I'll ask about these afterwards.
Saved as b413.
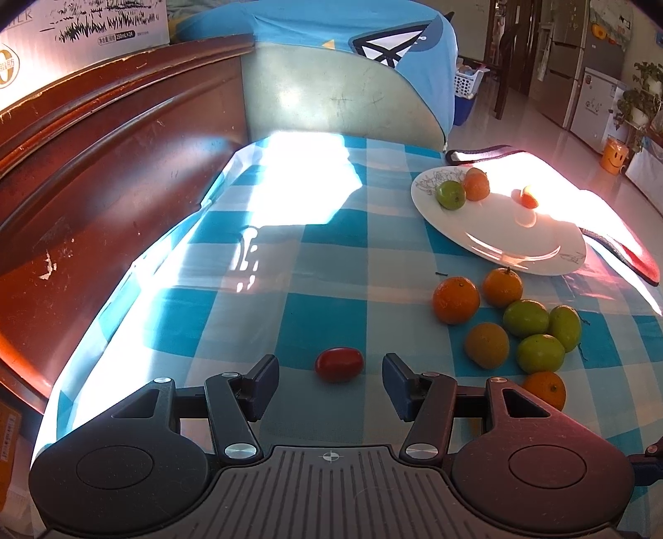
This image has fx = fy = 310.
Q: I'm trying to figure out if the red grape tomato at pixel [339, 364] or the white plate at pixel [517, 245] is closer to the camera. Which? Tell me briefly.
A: The nearer one is the red grape tomato.
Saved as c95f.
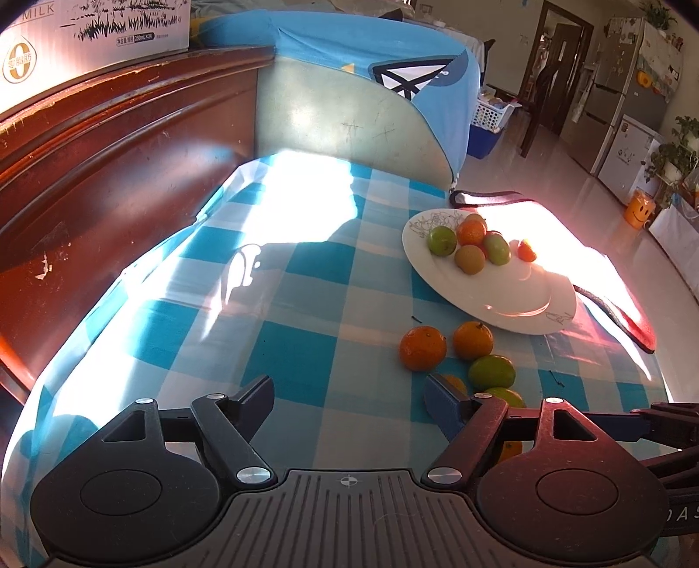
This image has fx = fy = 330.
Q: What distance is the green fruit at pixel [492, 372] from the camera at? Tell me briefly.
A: About 0.206 metres.
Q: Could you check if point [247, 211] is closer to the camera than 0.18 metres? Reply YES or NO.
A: NO
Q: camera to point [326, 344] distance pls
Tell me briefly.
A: 0.230 metres from the camera.
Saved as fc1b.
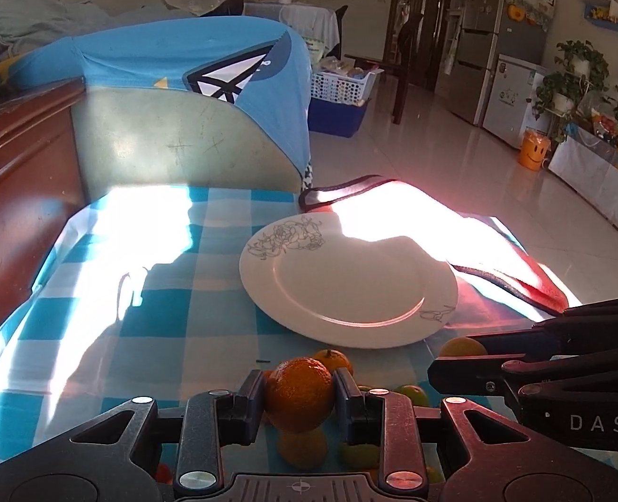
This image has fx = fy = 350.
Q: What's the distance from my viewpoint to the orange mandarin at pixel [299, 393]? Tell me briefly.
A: About 0.123 metres.
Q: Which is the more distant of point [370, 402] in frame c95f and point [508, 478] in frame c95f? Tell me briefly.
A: Point [370, 402] in frame c95f, by depth.
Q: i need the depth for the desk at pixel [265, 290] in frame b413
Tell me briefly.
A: The desk at pixel [265, 290] in frame b413 sits about 0.220 metres away.
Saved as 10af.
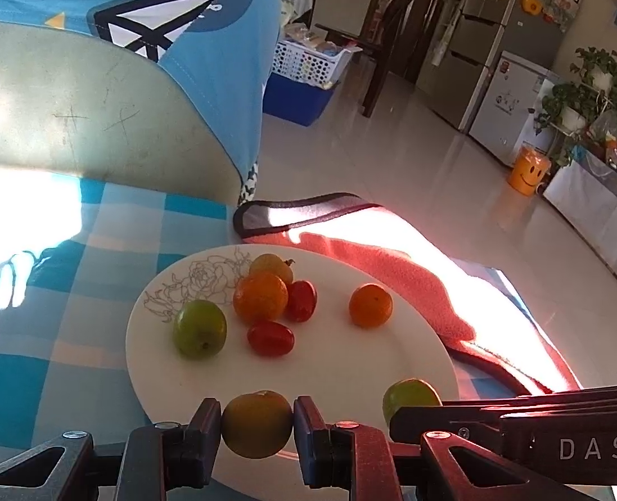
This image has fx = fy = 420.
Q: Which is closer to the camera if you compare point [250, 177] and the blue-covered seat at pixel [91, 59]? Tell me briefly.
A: The blue-covered seat at pixel [91, 59] is in front.
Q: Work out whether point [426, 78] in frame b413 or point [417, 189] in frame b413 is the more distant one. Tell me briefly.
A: It's point [426, 78] in frame b413.
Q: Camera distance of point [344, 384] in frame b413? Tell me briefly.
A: Roughly 0.172 metres from the viewpoint.
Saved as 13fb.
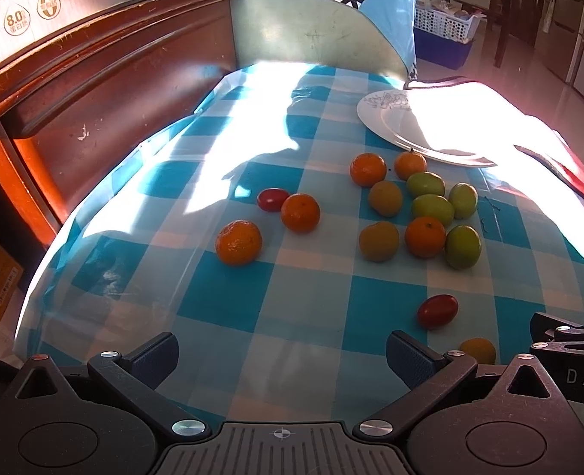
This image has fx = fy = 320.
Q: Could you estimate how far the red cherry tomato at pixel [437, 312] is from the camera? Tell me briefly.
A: It's roughly 0.184 metres from the lens.
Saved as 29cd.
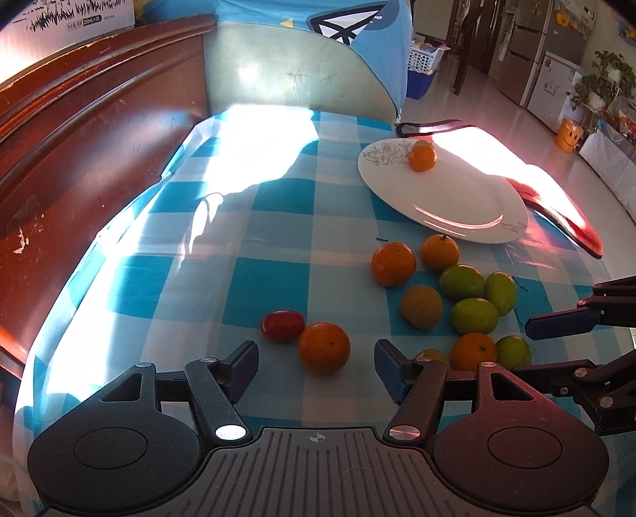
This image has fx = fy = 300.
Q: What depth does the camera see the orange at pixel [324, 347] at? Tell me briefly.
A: Maybe 0.159 metres.
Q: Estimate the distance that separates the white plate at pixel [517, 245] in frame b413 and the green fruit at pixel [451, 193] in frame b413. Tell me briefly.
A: Somewhere around 0.082 metres.
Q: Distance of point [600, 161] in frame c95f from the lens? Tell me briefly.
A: Somewhere near 2.107 metres.
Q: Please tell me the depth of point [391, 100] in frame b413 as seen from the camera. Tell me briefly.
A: Its depth is about 0.382 metres.
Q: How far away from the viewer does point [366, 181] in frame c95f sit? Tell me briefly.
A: Estimated at 0.429 metres.
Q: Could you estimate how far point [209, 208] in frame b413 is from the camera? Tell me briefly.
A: Approximately 0.306 metres.
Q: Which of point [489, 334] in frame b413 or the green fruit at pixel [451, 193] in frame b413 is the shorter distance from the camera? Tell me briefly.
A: point [489, 334] in frame b413
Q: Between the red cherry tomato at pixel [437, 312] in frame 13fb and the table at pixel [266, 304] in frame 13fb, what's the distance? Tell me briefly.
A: I get 0.112 metres.
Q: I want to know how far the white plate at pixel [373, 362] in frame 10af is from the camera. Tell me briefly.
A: Maybe 0.258 metres.
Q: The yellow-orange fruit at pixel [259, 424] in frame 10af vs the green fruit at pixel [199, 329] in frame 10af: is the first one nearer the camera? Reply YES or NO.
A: YES
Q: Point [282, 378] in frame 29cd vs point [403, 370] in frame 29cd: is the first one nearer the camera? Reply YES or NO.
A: NO
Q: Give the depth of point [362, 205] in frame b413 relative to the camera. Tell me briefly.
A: The camera is 0.299 metres from point [362, 205] in frame b413.
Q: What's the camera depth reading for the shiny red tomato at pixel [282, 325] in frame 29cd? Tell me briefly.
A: Estimated at 0.175 metres.
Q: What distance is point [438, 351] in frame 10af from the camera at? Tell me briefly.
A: Somewhere near 0.274 metres.
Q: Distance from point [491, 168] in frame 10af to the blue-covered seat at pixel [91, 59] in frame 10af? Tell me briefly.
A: Approximately 2.493 metres.
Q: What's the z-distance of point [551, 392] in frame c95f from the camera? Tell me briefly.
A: Roughly 0.223 metres from the viewpoint.
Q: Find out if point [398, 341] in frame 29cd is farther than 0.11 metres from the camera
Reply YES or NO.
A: YES
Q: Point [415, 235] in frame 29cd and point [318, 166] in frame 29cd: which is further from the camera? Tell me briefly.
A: Farther: point [318, 166] in frame 29cd
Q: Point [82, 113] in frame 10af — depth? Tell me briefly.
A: Close to 0.310 metres.
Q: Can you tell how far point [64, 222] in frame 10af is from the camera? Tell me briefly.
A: It's roughly 0.291 metres from the lens.
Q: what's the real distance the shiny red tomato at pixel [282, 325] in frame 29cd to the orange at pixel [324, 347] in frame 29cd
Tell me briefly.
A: Straight line: 0.031 metres.
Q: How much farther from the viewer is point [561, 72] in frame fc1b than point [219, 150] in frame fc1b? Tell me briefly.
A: Approximately 1.488 metres.
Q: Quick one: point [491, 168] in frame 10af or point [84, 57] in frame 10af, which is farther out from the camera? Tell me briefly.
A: Point [491, 168] in frame 10af is farther.
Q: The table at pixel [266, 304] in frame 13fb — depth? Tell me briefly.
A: Close to 0.208 metres.
